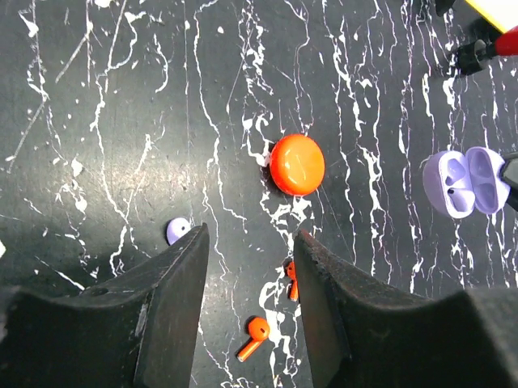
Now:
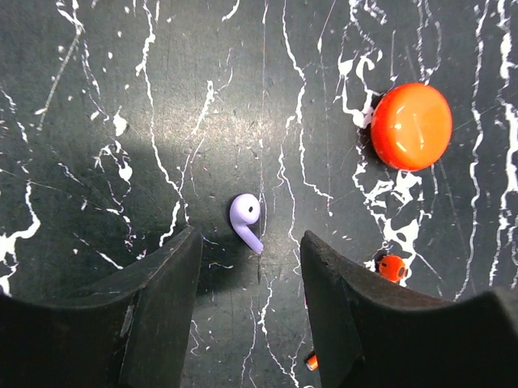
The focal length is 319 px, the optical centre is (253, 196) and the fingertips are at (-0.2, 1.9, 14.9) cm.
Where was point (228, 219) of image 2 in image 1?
[166, 238]
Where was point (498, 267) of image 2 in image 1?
[375, 267]
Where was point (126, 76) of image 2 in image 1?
[82, 131]
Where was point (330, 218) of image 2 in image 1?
[246, 235]
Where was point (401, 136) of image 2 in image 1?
[291, 171]
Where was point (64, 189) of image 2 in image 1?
[28, 220]
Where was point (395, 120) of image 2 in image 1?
[285, 160]
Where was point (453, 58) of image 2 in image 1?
[322, 117]
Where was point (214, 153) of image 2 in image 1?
[152, 188]
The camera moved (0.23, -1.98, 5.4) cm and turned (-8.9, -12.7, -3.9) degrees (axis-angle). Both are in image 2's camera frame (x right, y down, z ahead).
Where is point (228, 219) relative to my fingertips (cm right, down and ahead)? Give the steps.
In image 1: (166, 238)
Lens distortion: small
Corrected for the turn = (166, 238) rotated by (8.9, 12.7, 3.9) degrees = (238, 184)
Parallax in y = 184 − 219 = -35 px
Pixels from centre = 184 − 196 = -12 px
Depth = (focal length × move down − pixels from centre × move ahead) ÷ parallax = (319 × (-1.98) − (-12) × 5.4) ÷ (-35) = (-631.62 − (-64.8)) ÷ (-35) = -566.82 ÷ (-35) = 16.2 cm
Right of the camera = (x − centre x) × depth ÷ focal length = (228 − 253) × 16.2 ÷ 319 = -1.3 cm
Down from the camera = (y − centre y) × depth ÷ focal length = (219 − 196) × 16.2 ÷ 319 = 1.2 cm
From the fingertips = (right, down, depth) − fingertips = (-1.3, 1.2, 16.2) − (-0.2, 1.9, 14.9) = (-1.1, -0.7, 1.3) cm
Would the fingertips close on that exact spot? maybe
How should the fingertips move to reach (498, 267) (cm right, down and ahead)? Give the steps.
In image 1: (375, 267)
Lens distortion: too large to triangulate
Estimated depth ≈ 23.6 cm
Right of the camera ≈ 18.4 cm
Down from the camera ≈ 5.4 cm
From the fingertips = (right, down, depth) − fingertips = (18.4, 5.4, 23.6) − (-0.2, 1.9, 14.9) = (18.6, 3.5, 8.7) cm
Would the fingertips close on that exact spot? no
